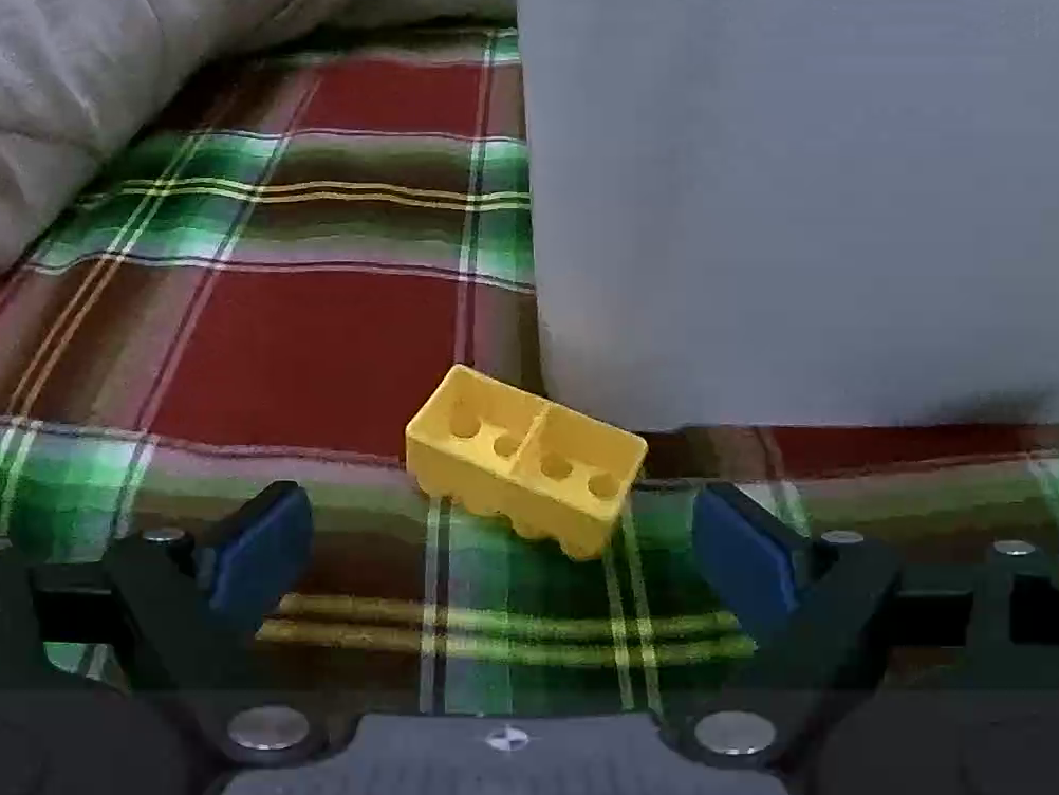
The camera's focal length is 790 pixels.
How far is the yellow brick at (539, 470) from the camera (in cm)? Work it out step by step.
Real span ~ 4.9 cm
Opposite edges: (412, 419), (623, 504)
Span in pixels = sqrt((623 - 412)**2 + (504 - 419)**2) = 227 px
Distance = focal length * real span / span in pixels = 790 * 4.9 / 227 = 17.1 cm
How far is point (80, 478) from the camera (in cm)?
18.4
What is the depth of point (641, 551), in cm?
17.3
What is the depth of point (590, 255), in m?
0.166
